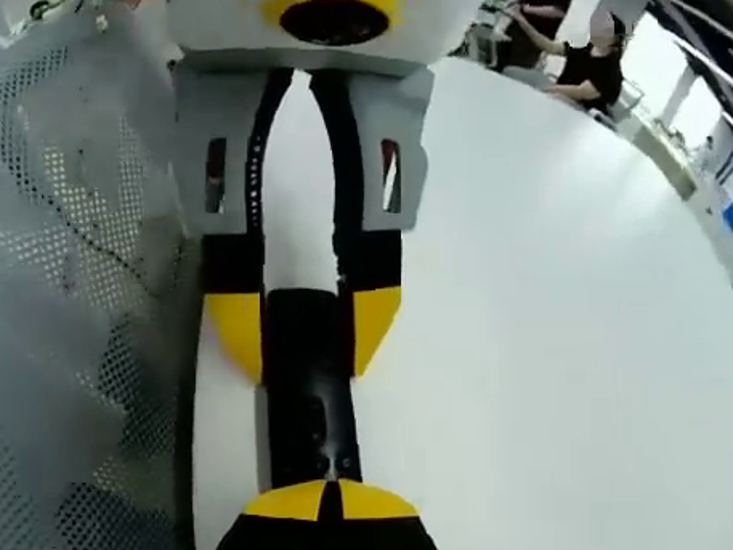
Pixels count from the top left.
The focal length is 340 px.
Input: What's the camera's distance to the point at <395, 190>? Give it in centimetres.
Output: 12.6 centimetres.
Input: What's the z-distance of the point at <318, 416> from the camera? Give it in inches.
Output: 5.3 inches.
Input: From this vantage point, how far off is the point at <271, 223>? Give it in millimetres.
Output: 208 millimetres.
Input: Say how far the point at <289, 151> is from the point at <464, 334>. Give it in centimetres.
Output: 19.3 centimetres.
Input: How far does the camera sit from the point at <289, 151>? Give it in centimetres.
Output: 25.9 centimetres.
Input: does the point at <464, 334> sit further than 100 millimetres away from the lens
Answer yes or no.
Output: Yes.
